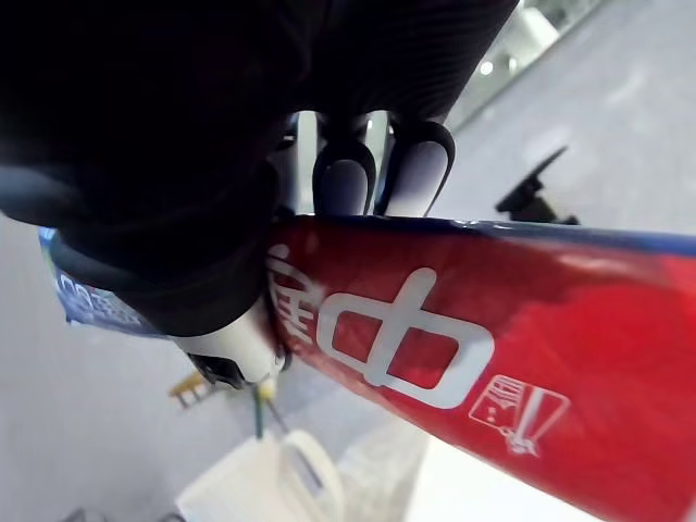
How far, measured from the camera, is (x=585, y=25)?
1.313 feet

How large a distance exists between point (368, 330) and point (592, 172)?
483 millimetres

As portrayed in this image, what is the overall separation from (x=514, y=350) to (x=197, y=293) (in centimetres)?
6.4

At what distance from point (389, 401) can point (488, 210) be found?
46.5 centimetres

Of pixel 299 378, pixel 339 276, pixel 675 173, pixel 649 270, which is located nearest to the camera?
pixel 649 270

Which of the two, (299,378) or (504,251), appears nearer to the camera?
(504,251)

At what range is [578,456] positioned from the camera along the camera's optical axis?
0.198ft

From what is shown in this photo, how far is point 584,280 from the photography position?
5.8 centimetres

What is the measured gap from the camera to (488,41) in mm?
68

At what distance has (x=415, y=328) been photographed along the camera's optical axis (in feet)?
0.24

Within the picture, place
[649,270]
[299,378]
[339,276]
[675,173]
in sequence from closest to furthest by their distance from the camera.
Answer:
[649,270] → [339,276] → [675,173] → [299,378]

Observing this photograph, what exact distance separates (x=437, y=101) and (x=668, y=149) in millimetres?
481

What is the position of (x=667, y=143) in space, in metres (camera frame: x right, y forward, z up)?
(0.385, 0.377, 0.153)

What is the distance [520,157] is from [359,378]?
0.48 m

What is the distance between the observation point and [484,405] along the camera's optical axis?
68 mm

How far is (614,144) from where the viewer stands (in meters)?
0.40

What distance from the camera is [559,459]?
0.204ft

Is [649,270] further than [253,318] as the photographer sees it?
No

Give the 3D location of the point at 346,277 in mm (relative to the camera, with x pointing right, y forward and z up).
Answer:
(2, 75, -1)

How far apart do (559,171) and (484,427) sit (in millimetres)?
474

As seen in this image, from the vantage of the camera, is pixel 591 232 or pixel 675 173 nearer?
pixel 591 232

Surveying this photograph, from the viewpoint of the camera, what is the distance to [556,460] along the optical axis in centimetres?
6.3

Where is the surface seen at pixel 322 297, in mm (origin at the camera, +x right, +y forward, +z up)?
(-4, 77, -6)
